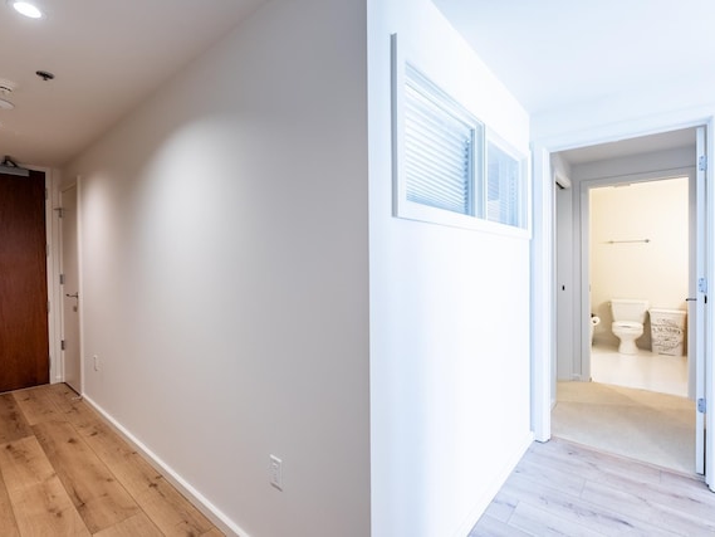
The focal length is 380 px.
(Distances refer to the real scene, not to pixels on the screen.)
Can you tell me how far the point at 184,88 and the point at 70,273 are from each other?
9.08ft

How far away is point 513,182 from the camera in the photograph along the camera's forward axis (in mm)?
2529

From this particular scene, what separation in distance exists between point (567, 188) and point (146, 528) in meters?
4.51

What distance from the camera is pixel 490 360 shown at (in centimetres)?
204

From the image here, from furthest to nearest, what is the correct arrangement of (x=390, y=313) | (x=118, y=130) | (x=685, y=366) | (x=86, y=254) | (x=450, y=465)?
(x=685, y=366) > (x=86, y=254) > (x=118, y=130) > (x=450, y=465) > (x=390, y=313)

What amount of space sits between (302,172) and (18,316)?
13.4 feet

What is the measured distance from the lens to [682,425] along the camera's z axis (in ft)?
9.48

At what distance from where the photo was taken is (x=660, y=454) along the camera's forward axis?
2.46 metres

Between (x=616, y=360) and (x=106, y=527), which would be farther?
(x=616, y=360)

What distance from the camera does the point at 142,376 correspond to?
249 centimetres

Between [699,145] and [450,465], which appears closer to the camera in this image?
[450,465]

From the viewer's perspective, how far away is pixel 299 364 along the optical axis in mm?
1418

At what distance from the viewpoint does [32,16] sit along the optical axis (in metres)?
1.57

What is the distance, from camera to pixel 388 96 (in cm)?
127

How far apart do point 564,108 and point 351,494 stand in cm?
261

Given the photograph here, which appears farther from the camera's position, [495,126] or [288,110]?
[495,126]

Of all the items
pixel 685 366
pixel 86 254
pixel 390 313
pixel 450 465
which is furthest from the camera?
pixel 685 366

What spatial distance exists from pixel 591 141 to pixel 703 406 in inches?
66.9

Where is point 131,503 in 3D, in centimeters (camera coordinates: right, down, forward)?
(-119, 124, 199)

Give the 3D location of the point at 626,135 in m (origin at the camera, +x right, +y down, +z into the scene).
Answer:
(1.64, -0.81, 2.31)

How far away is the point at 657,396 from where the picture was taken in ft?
11.6

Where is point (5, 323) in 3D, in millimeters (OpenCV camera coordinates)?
(-3467, 544, 3713)

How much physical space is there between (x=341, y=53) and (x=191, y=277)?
134cm
